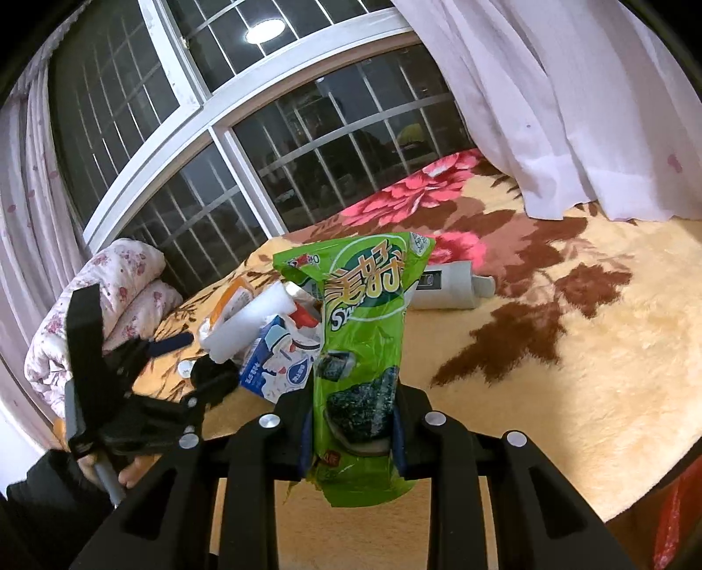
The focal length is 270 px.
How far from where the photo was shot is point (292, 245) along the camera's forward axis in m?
0.68

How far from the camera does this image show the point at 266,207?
2.186ft

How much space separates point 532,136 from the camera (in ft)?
0.91

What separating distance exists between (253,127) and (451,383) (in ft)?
2.75

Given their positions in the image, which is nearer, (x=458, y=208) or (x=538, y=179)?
(x=538, y=179)

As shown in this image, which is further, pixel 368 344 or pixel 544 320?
pixel 544 320

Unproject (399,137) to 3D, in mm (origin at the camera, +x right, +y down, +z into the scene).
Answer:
(128, -477, 658)

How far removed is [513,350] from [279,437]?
16.5cm

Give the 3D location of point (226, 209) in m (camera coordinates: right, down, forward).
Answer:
(-0.433, -0.321, 0.804)

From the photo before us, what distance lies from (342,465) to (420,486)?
0.07 metres

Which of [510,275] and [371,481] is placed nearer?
[371,481]

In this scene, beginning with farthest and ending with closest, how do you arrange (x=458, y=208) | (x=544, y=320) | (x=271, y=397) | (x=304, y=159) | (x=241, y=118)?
(x=304, y=159)
(x=241, y=118)
(x=458, y=208)
(x=271, y=397)
(x=544, y=320)

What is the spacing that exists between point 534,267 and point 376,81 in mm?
672

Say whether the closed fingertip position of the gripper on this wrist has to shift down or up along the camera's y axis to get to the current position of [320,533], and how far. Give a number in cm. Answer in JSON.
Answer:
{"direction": "down", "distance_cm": 10.3}

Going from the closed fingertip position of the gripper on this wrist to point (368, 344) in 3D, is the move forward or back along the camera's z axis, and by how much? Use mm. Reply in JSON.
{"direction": "back", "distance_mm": 41}

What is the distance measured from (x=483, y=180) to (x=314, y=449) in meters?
0.57

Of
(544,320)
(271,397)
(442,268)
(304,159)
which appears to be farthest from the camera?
(304,159)

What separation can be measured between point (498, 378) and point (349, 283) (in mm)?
125

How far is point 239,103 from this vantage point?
1.550 feet

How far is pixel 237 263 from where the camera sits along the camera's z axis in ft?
3.03

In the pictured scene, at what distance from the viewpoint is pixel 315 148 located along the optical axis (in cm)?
69.0

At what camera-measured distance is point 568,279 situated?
204mm

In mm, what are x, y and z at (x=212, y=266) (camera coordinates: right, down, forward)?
(-548, -147, 934)

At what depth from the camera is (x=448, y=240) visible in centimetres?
37.0

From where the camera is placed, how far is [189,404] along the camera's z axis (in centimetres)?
15.8

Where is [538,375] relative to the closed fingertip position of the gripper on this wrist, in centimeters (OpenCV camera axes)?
(11.5, 0.8, 0.8)

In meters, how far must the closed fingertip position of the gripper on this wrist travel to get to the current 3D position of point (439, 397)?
0.07
